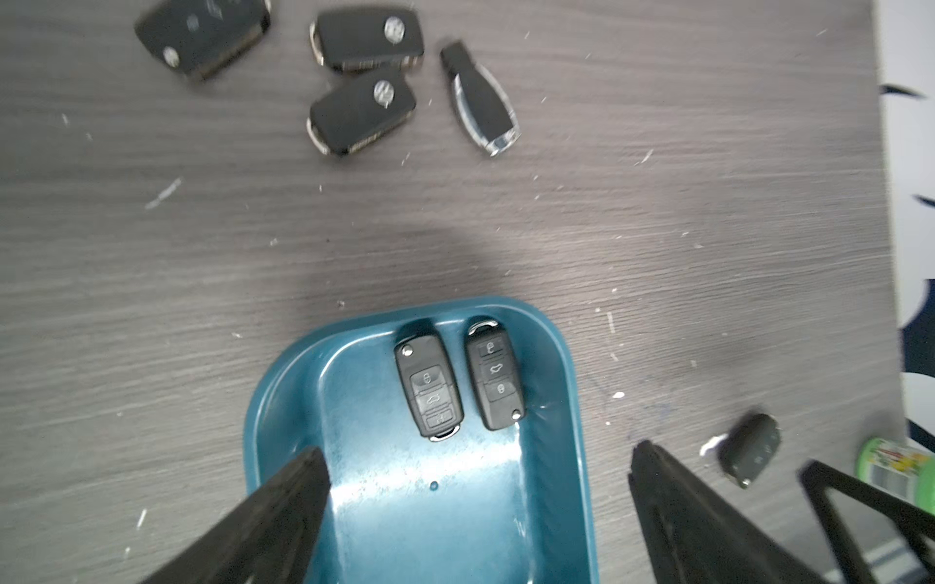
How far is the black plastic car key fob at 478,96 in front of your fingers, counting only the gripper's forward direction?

20cm more.

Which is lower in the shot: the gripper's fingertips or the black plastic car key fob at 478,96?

The gripper's fingertips are lower in the shot.

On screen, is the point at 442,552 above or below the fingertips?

The point at 442,552 appears below the fingertips in the image.

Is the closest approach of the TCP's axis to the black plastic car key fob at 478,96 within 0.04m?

No.

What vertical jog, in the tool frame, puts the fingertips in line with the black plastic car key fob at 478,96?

The gripper should go 9cm up.

